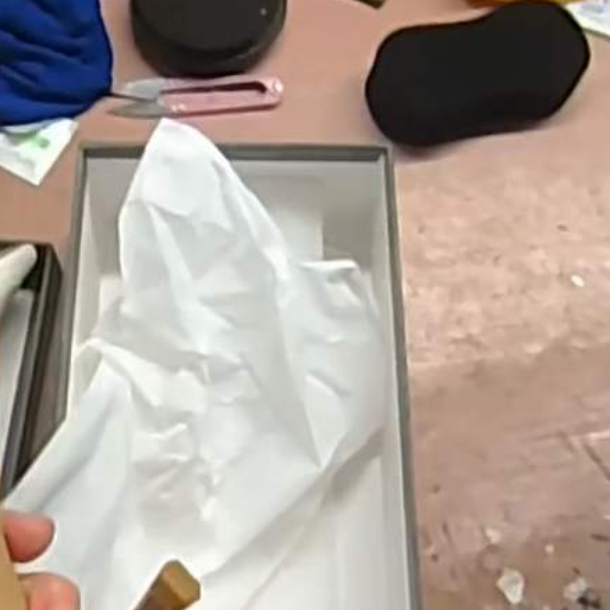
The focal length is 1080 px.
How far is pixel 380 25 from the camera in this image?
2.159ft

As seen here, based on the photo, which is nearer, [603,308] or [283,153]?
[283,153]

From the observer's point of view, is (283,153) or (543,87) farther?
(543,87)

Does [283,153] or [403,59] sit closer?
[283,153]

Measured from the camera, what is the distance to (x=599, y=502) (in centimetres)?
57.1

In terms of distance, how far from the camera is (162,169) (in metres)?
0.512

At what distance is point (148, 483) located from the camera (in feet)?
1.639

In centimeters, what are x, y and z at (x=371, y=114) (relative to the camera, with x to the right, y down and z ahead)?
(4.0, -11.4, 63.9)

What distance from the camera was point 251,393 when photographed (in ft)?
1.731

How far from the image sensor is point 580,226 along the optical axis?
0.629 meters

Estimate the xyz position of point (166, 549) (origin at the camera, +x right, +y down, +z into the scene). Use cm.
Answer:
(-6.4, 11.1, 51.5)

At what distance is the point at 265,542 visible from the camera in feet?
1.756

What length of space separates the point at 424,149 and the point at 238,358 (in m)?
0.186

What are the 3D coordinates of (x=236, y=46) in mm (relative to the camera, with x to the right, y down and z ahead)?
(-41, -153, 628)

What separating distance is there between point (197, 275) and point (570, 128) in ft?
0.853

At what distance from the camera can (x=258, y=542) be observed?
21.06 inches

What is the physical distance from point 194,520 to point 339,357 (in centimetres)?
10.2

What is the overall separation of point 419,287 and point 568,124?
0.141 meters

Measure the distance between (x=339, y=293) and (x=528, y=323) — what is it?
134 mm

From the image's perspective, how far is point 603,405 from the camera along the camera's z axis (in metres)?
0.589

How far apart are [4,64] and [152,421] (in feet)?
0.794
